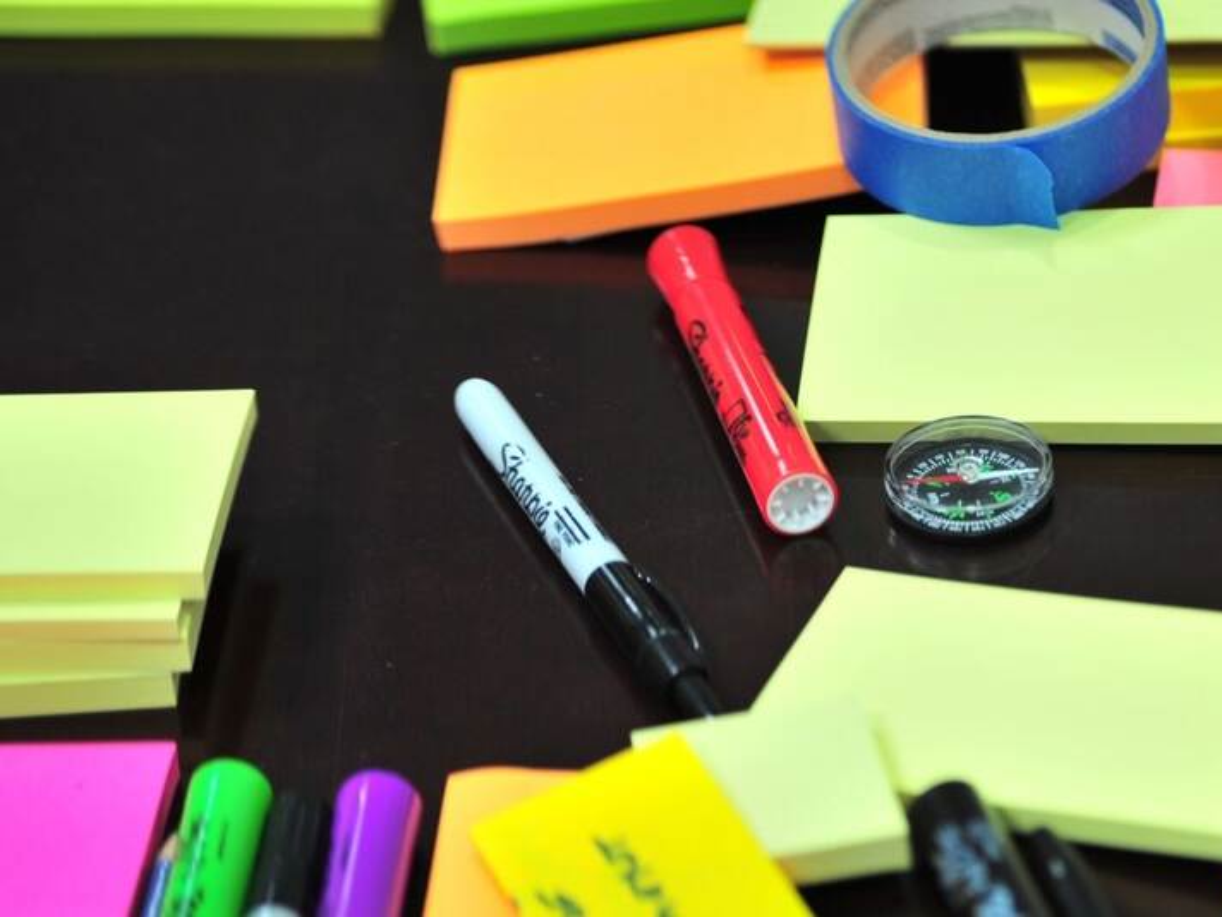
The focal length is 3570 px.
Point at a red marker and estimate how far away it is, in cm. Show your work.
Pixel: (740, 383)
Opposite edges: (670, 229), (812, 529)
Size in pixels = √((812 - 670)² + (529 - 229)²) = 332 px
Physical size ≈ 8.3 cm
Distance from the camera = focal length × physical size / size in pixels = 3570 × 8.3 / 332 = 89.3 cm
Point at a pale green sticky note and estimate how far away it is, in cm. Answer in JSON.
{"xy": [1088, 704], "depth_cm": 80.0}
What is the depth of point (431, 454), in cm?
90.9
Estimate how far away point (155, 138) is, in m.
1.038
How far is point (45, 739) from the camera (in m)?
0.832
